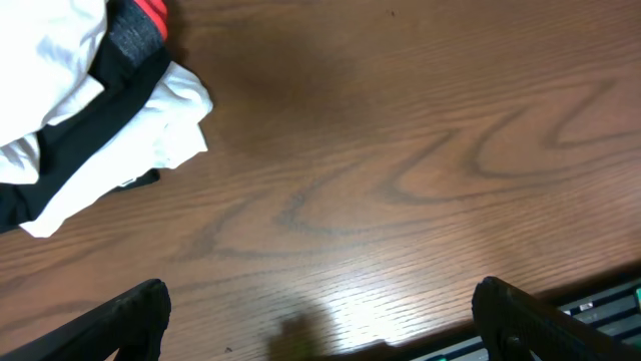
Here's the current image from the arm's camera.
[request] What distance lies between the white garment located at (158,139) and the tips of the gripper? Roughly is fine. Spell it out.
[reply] twenty-seven centimetres
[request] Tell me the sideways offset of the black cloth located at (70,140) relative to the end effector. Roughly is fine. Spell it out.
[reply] twenty centimetres left
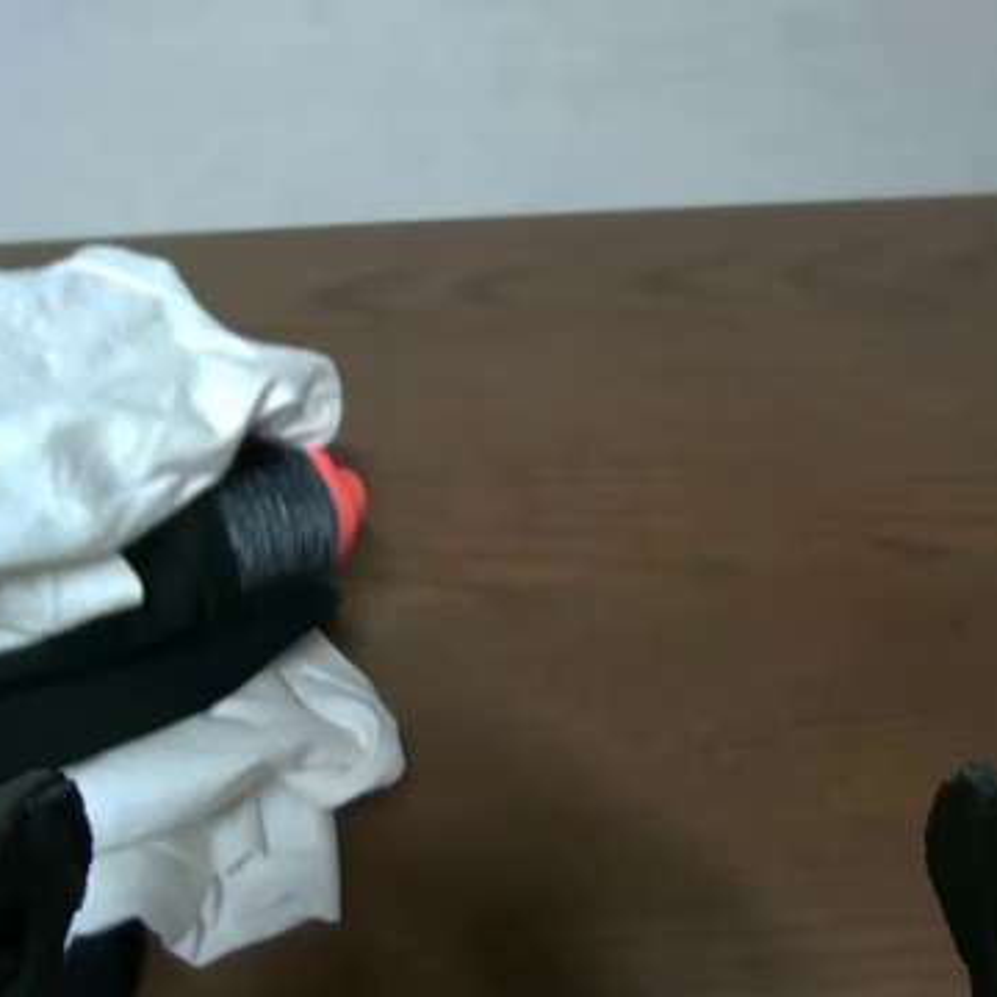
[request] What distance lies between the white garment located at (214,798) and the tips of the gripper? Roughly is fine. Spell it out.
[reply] seventeen centimetres
